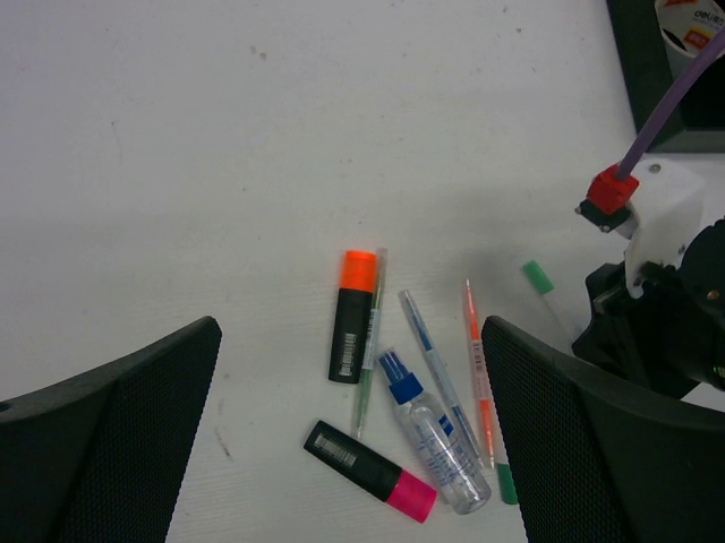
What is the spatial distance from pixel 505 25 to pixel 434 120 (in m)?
0.14

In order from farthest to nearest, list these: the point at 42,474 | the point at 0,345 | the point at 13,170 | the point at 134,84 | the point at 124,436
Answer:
the point at 134,84 → the point at 13,170 → the point at 0,345 → the point at 124,436 → the point at 42,474

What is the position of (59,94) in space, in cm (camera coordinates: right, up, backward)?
(-25.9, 15.1, -36.4)

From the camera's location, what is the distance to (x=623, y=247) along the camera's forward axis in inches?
15.99

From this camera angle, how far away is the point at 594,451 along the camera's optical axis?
7.8 cm

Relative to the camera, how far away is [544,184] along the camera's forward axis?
0.41 meters

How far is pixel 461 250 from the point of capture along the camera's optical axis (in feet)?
1.26

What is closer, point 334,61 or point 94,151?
point 94,151

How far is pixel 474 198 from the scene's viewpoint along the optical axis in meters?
0.40

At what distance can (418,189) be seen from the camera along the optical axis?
390 mm

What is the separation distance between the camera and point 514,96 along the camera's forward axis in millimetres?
426

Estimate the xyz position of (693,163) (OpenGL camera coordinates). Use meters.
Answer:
(0.325, 0.112, -0.438)

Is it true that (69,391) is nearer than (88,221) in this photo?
Yes

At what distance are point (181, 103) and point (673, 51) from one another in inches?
17.69

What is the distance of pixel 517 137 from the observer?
0.42 metres

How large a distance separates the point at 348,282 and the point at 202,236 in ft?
0.41

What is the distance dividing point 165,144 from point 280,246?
0.427 feet

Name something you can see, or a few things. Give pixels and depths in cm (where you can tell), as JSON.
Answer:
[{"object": "orange highlighter", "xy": [357, 318], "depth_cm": 34.1}, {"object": "pink highlighter", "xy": [368, 468], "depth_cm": 31.7}, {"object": "clear bottle", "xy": [431, 434]}]
